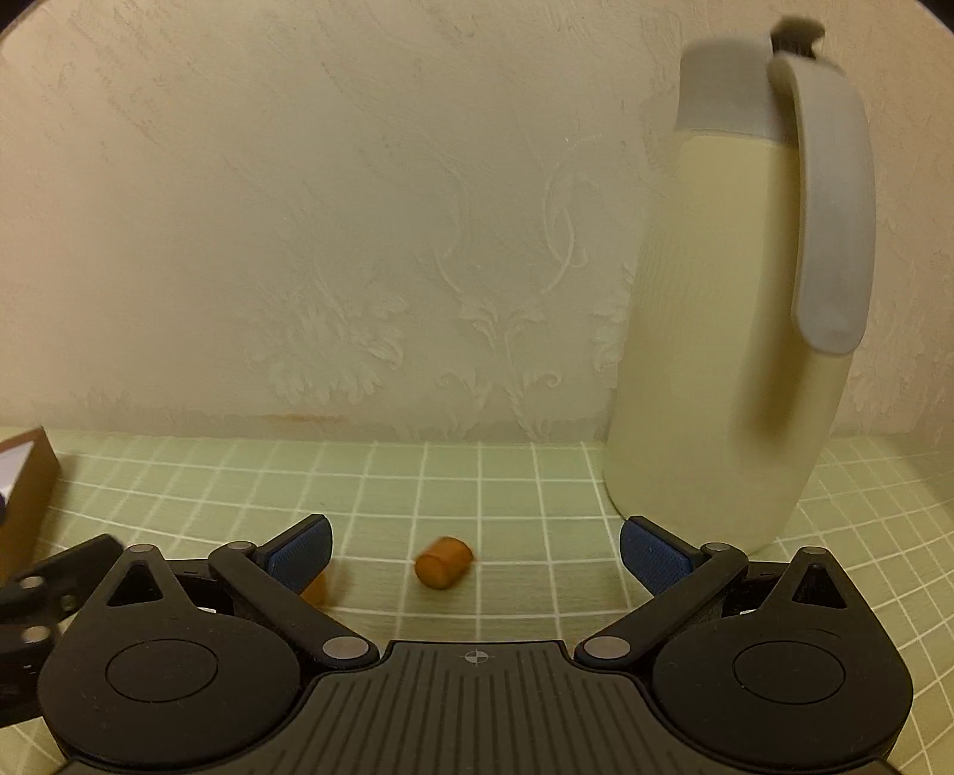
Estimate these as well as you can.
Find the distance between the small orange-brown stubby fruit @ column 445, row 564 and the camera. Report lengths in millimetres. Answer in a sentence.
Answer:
The small orange-brown stubby fruit @ column 445, row 564 sits 212 millimetres from the camera.
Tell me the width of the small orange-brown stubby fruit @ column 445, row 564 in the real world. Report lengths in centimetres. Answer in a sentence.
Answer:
Edge to edge, the small orange-brown stubby fruit @ column 445, row 564 spans 3.2 centimetres.
